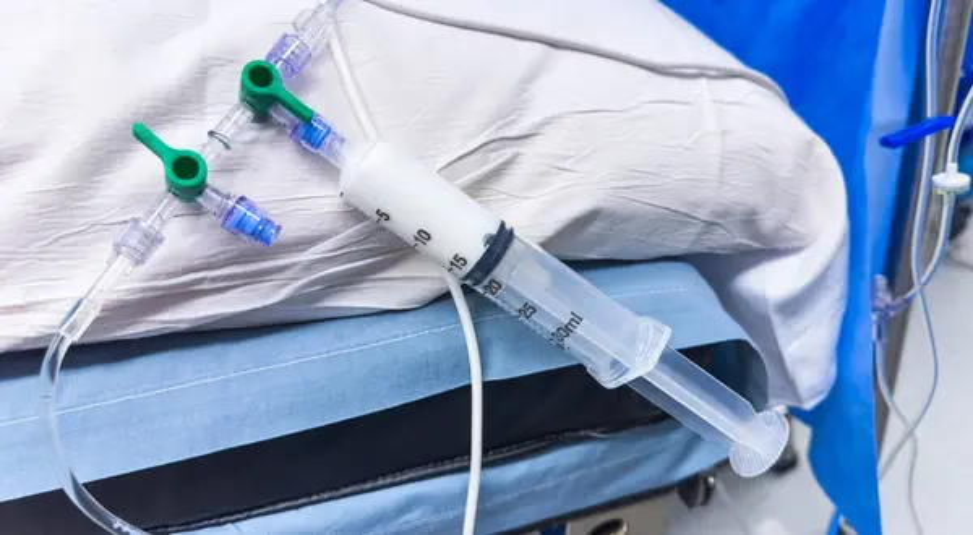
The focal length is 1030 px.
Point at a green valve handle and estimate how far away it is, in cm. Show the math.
Position in the image: (175, 166)
Endpoints: (135, 124), (201, 193)
Size in the image = √((201 − 135)² + (193 − 124)²) = 95 px
Real size ≈ 2.7 cm
Distance from the camera = focal length × real size / size in the image = 1030 × 2.7 / 95 = 29.3 cm
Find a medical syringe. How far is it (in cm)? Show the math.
Position in the image: (524, 281)
Endpoints: (242, 81), (777, 456)
Size in the image = √((777 − 242)² + (456 − 81)²) = 653 px
Real size ≈ 20.2 cm
Distance from the camera = focal length × real size / size in the image = 1030 × 20.2 / 653 = 31.9 cm
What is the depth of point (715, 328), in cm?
36.3
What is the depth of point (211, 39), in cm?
30.3
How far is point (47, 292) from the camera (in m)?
0.289
